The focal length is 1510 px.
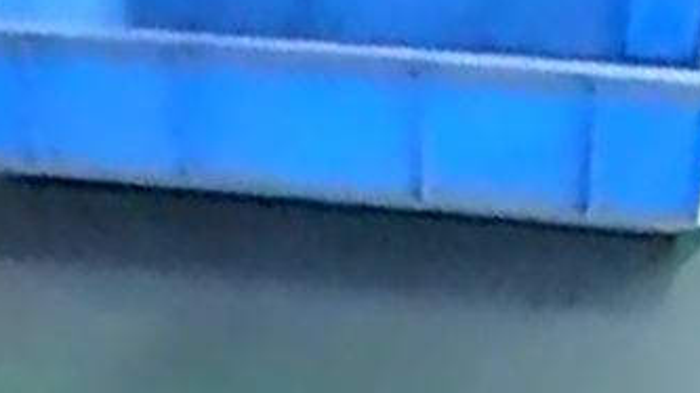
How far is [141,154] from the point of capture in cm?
112.1

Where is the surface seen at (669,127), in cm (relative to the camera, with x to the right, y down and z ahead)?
(21.4, -4.6, 101.1)

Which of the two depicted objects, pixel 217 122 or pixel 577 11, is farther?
pixel 577 11

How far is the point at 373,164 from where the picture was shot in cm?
108.4

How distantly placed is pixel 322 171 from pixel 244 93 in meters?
0.08

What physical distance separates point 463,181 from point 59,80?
301 mm

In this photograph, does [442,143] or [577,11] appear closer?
[442,143]

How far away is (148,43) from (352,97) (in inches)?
5.91

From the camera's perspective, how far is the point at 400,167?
107.5 cm

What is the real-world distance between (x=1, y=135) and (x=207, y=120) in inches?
6.31

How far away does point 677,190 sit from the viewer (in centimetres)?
104.4

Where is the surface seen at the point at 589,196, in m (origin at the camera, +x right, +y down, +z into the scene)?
(0.164, 0.000, 1.028)

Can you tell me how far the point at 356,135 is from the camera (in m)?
1.08

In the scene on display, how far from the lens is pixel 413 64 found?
1.03 meters

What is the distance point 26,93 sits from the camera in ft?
3.63

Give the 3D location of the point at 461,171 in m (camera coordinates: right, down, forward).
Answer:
(0.078, -0.018, 1.059)

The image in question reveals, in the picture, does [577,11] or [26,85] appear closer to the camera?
[26,85]

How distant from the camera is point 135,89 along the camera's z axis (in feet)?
3.60

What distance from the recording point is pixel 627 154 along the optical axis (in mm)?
1015

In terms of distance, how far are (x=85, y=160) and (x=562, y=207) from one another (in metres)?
0.36

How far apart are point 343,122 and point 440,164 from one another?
0.252 feet
